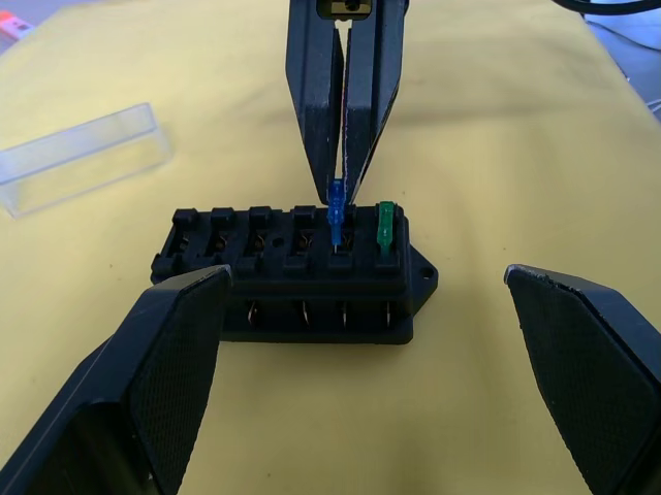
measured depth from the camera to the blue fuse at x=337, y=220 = 13 cm
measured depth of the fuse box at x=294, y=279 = 13 cm
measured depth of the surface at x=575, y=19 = 27 cm
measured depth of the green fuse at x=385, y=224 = 13 cm
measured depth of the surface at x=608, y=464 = 6 cm
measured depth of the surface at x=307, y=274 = 13 cm
